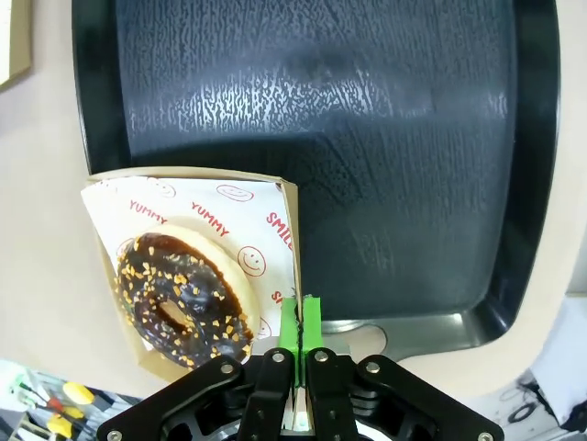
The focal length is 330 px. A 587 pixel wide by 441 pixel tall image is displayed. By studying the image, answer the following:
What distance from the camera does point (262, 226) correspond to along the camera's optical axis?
14.5cm

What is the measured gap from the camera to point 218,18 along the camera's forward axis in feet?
0.525

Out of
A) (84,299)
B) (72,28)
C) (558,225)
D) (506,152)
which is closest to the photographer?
(72,28)

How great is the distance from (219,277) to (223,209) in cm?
3.1

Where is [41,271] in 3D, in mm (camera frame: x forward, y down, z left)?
(248, 41, 237)

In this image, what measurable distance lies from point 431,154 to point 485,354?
20.3 centimetres

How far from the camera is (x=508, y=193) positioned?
0.194 metres

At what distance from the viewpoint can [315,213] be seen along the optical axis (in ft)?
0.677

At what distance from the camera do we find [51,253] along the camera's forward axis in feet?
0.780

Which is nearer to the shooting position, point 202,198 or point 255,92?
point 202,198

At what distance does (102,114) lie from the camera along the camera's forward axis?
0.172 m

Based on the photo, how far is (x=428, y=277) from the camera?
0.223 meters

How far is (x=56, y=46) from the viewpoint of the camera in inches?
6.59

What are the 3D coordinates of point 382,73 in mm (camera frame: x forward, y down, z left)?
(169, -87, -50)

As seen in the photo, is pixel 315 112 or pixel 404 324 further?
pixel 404 324

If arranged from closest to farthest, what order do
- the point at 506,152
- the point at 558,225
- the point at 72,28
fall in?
the point at 72,28
the point at 506,152
the point at 558,225

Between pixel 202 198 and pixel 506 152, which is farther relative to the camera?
pixel 506 152

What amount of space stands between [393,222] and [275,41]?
0.131m

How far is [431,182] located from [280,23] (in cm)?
13.0

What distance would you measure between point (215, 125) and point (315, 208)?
0.078 metres

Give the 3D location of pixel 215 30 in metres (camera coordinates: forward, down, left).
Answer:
(0.163, -0.112, 0.044)

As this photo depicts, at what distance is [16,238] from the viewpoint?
0.235 meters

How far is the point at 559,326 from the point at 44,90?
187.2 cm
